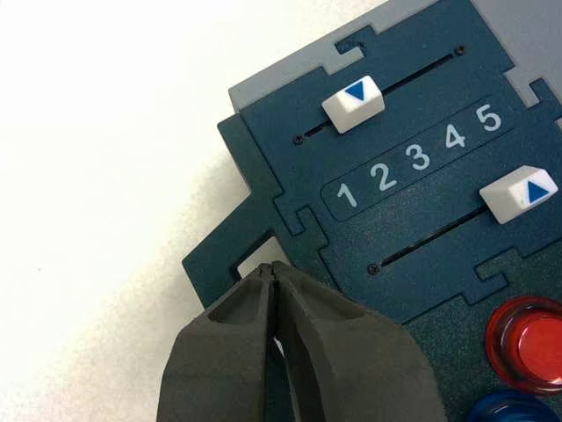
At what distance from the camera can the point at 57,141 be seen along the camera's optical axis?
229mm

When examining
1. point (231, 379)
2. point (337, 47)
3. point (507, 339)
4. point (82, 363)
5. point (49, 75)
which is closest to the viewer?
point (231, 379)

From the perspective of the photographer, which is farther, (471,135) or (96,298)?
(96,298)

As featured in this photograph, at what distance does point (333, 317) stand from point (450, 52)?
4.72 inches

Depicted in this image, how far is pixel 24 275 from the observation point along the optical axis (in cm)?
21.7

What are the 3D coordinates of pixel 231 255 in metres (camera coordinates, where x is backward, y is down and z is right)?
(-0.145, 0.017, -0.019)

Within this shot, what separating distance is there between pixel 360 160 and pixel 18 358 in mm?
224

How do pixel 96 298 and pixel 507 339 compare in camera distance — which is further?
pixel 96 298

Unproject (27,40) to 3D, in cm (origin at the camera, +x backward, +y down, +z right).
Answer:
(-23.8, -11.4, -16.9)

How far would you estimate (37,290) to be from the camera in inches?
8.52

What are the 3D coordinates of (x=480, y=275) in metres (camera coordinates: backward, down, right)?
(-0.144, 0.023, 0.072)

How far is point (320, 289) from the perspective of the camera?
109 mm

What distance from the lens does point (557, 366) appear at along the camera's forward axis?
132mm

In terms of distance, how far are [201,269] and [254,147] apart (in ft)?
0.171

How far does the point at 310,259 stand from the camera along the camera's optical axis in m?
0.145

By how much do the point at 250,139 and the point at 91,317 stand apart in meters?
0.151

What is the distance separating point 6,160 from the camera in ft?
0.745

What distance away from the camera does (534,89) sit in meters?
0.153

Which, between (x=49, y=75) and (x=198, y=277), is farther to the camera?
(x=49, y=75)

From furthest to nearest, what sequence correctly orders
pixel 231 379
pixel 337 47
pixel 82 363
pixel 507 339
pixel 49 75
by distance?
pixel 49 75
pixel 82 363
pixel 337 47
pixel 507 339
pixel 231 379

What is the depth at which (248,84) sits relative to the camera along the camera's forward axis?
15.5cm

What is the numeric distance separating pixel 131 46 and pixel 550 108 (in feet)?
0.745

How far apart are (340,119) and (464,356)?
0.096m
